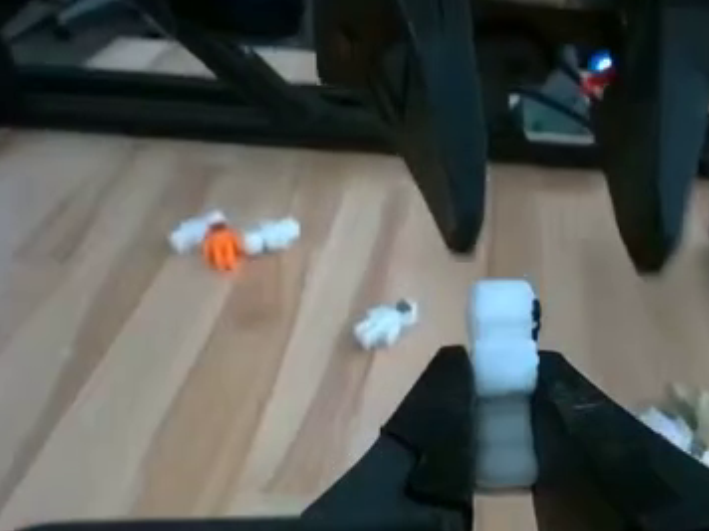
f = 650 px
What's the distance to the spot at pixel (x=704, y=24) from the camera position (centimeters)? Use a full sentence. Measured from the camera, the spot at pixel (x=704, y=24) is 11.9 centimeters away.
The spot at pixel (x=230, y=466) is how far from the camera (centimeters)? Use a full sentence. The camera is separated from the spot at pixel (x=230, y=466) by 28.1 centimeters.
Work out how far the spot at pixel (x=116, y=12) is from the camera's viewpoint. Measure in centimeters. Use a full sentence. Along the camera's viewing axis, the spot at pixel (x=116, y=12) is 322.9 centimeters out.
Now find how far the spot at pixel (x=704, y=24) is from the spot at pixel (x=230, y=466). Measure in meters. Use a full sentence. The estimated distance from the spot at pixel (x=704, y=24) to the spot at pixel (x=230, y=466) is 0.240 meters.
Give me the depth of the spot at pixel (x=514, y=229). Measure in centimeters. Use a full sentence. The range from the camera to the spot at pixel (x=514, y=229) is 40.6 centimeters.
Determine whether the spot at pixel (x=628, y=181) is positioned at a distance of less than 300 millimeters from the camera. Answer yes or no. yes
